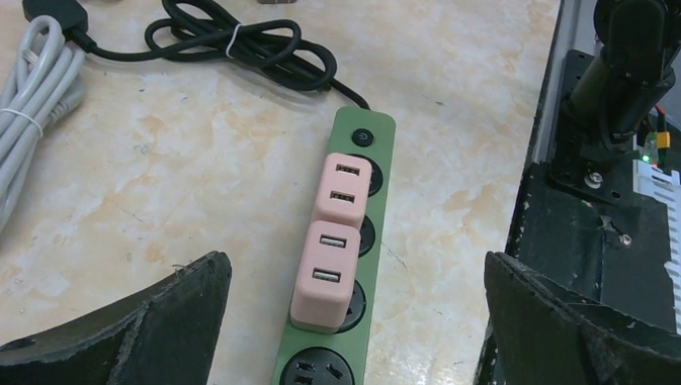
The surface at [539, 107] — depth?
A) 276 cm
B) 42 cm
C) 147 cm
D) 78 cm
B) 42 cm
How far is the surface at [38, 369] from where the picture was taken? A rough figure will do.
6 cm
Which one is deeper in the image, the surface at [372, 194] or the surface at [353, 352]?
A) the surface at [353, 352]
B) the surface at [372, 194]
B) the surface at [372, 194]
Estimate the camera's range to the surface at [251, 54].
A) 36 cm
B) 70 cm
A) 36 cm
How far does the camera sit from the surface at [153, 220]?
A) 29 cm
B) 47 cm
A) 29 cm
